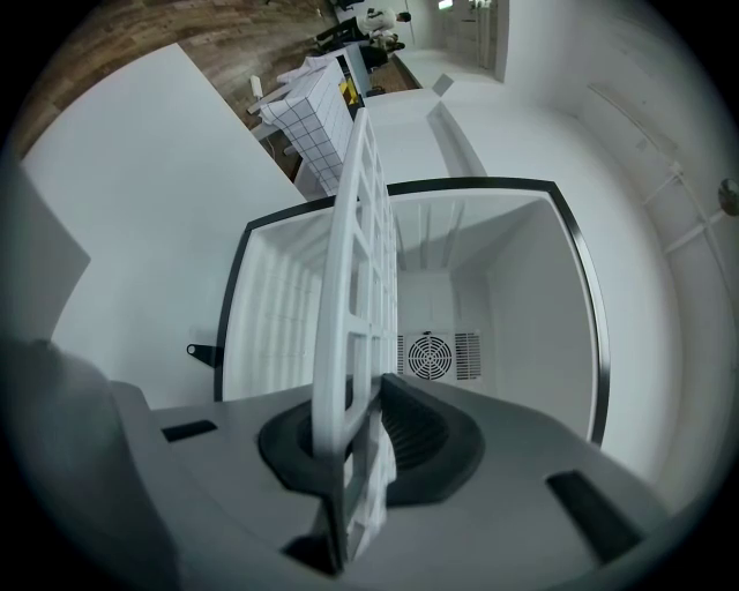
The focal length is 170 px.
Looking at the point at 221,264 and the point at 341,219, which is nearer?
the point at 341,219

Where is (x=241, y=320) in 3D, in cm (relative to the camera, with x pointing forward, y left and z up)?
(21.7, 18.9, -4.1)

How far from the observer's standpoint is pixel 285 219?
194mm

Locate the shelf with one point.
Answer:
(353, 300)

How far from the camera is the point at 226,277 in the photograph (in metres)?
0.262

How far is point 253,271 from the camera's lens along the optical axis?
0.774ft

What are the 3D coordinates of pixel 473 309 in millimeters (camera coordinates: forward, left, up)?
(292, -186, -33)

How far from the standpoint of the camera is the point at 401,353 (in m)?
0.309

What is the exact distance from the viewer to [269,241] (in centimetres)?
22.8

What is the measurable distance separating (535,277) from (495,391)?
0.725ft

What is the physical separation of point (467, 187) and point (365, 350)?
0.194 m

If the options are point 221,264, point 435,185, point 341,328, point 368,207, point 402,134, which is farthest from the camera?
point 402,134

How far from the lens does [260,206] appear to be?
1.185 feet

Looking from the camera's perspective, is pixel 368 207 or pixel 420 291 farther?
pixel 420 291

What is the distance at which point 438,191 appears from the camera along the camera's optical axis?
0.165 meters

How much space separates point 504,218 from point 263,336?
0.384 m

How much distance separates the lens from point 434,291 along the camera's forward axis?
31.7 centimetres

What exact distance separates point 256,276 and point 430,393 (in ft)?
0.901
